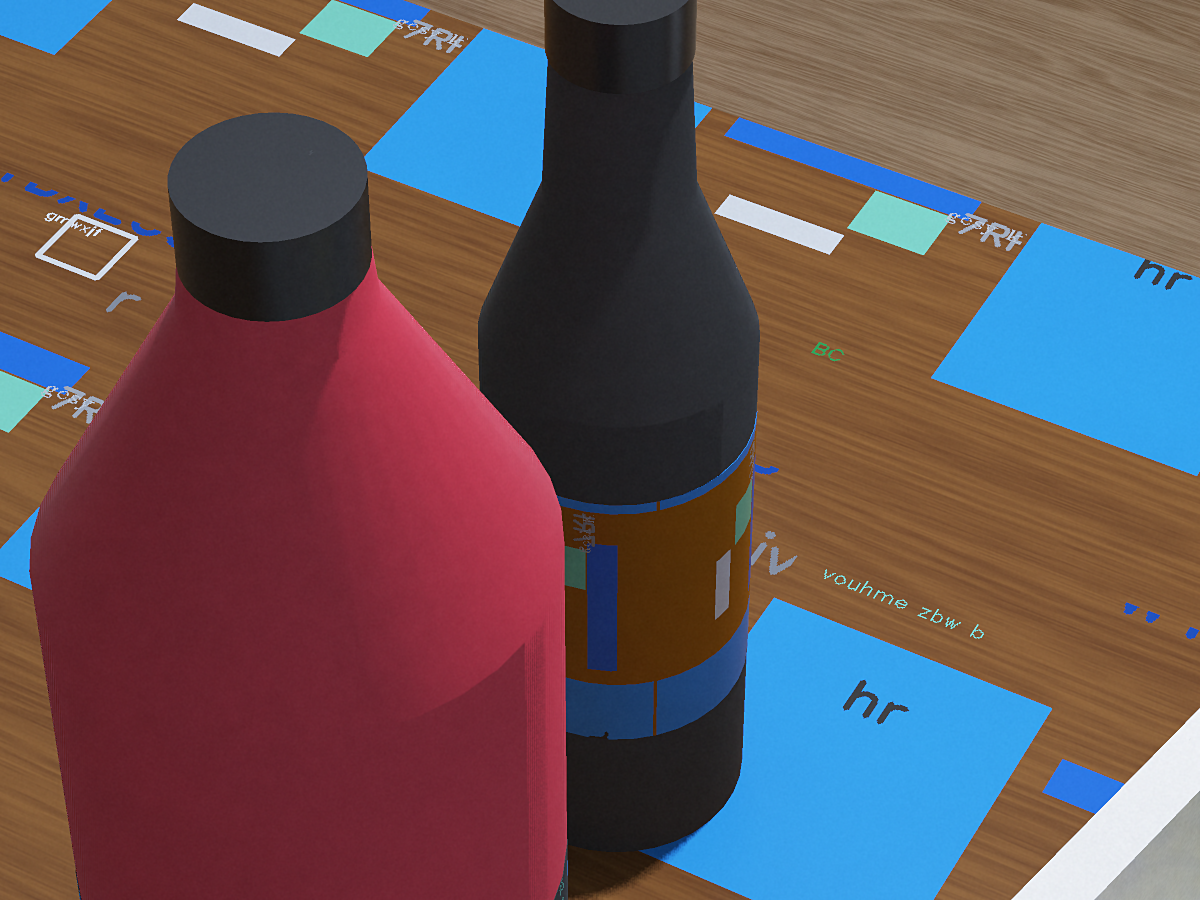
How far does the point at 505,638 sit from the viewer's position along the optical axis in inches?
23.31

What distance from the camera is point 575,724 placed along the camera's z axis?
2.734ft

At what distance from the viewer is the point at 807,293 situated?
1001 millimetres

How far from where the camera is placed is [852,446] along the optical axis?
0.959m

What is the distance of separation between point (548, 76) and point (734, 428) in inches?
3.66

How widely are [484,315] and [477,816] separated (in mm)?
194

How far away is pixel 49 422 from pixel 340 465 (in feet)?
1.342

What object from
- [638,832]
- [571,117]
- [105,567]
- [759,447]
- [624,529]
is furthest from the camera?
[759,447]

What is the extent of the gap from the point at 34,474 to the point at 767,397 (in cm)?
19.1

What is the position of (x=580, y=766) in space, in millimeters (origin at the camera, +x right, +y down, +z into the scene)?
(-4, 72, 843)

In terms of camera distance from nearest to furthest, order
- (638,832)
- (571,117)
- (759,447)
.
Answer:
1. (571,117)
2. (638,832)
3. (759,447)

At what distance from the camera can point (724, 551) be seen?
80.8cm

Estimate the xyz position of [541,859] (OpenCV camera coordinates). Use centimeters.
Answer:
(-1.0, 7.1, 64.1)

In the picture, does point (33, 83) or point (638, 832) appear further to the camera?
point (33, 83)

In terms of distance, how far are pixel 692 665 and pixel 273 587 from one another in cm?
26.3

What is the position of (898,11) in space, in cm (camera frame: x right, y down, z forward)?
(18.7, -27.5, 232.9)

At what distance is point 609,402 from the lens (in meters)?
0.764

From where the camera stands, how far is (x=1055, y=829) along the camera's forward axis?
2.847ft

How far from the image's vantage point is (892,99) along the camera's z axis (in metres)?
2.266

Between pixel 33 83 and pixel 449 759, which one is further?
pixel 33 83

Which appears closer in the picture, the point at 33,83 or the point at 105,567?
the point at 105,567

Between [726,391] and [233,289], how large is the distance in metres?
0.234

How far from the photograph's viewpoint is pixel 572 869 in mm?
859
